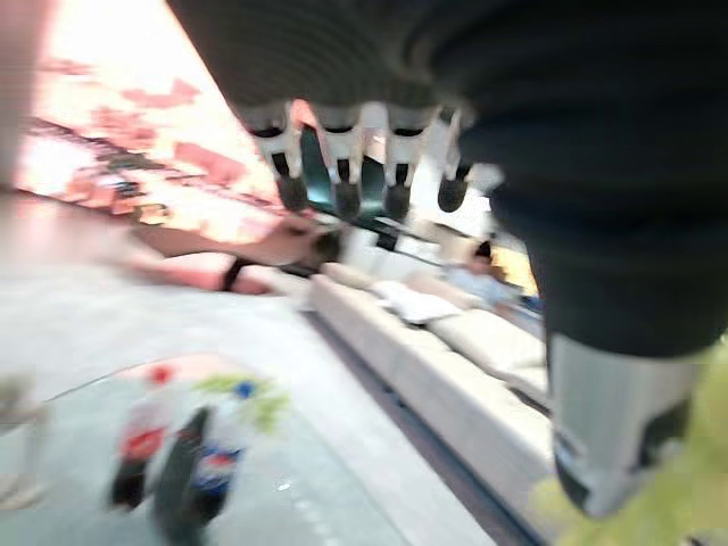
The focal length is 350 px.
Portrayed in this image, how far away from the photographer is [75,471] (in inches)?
20.92

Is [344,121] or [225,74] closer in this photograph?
[225,74]

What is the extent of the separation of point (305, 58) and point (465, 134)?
3.7 centimetres

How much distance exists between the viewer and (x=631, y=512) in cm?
13.3

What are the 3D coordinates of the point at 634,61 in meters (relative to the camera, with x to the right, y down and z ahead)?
(0.027, -0.024, 0.037)

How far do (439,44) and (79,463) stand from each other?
28.93 inches

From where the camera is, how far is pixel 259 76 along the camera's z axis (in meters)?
0.073

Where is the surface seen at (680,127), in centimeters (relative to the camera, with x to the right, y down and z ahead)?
(3.3, -1.8, 3.8)

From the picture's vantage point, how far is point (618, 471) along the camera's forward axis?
0.200ft

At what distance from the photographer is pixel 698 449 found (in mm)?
120

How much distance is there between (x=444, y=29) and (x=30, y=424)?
0.645m

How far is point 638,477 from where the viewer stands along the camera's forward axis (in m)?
0.078

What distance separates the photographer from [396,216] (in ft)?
0.625

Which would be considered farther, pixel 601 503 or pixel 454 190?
pixel 454 190

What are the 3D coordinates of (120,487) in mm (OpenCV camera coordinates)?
(-366, 279, 516)

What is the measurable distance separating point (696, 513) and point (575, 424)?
11.1 centimetres

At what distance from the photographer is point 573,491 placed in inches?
3.83

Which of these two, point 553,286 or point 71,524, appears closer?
point 553,286

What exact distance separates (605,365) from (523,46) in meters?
0.046

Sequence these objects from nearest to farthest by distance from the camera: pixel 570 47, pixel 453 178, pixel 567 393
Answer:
pixel 570 47
pixel 567 393
pixel 453 178

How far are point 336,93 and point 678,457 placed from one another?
0.154 metres

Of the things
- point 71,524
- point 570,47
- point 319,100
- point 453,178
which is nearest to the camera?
point 570,47

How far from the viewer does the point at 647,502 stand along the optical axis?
129 millimetres
